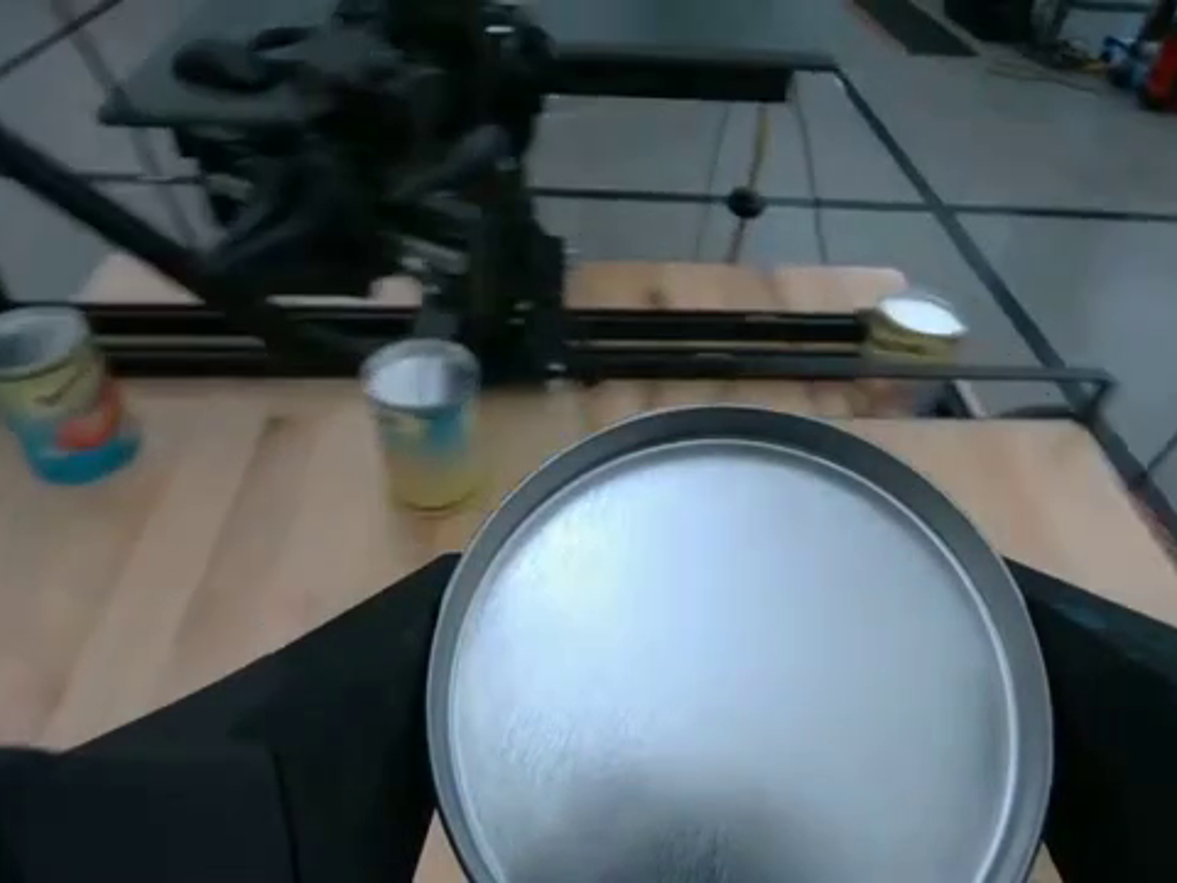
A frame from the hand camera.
<question>Let me know the length of the can at <28, 356>.</question>
<answer>11.3 cm</answer>
<question>How far is the can at <28, 356> from where the picture was taken?</question>
<answer>47.2 cm</answer>
